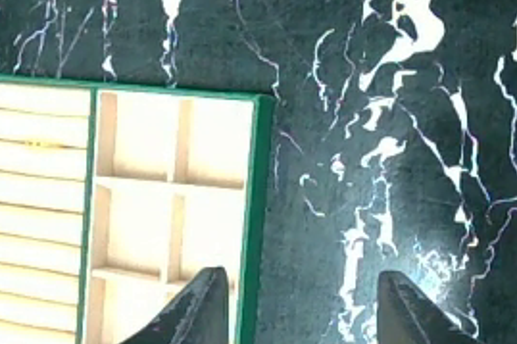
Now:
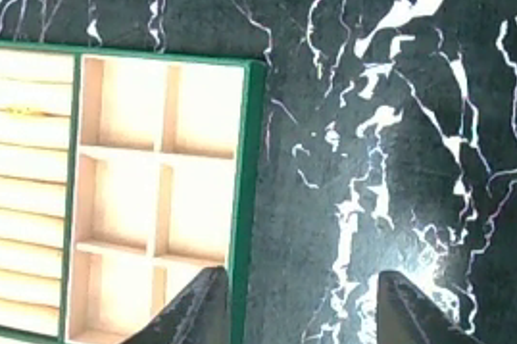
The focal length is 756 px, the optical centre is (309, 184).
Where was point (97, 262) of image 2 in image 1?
[111, 288]
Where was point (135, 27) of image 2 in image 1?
[148, 63]
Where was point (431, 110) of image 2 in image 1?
[432, 141]
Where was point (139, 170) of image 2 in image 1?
[152, 199]
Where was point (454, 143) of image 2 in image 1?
[455, 172]
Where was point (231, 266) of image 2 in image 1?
[241, 292]
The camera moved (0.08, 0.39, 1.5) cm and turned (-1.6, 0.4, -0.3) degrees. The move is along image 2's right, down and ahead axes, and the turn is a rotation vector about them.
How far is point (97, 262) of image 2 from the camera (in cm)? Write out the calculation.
In image 1: (111, 288)
Lens distortion: small
Without the rotation = (111, 288) rotated by (1.6, -0.4, 0.3) degrees = (106, 266)
Parallax in x = 106 − 97 = 9 px, too small to triangulate
Depth by eye ≈ 38.4 cm
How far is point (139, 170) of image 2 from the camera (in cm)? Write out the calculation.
In image 1: (152, 199)
Lens distortion: small
Without the rotation = (152, 199) rotated by (1.6, -0.4, 0.3) degrees = (146, 177)
Parallax in x = 146 − 139 = 7 px, too small to triangulate
Depth by eye ≈ 37.5 cm
